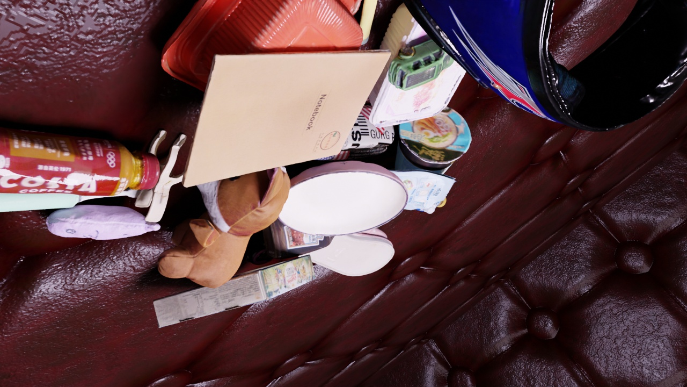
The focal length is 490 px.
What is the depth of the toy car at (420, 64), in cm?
56.0
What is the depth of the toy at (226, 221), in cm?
62.5
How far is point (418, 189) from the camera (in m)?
0.913
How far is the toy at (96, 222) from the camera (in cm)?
55.4
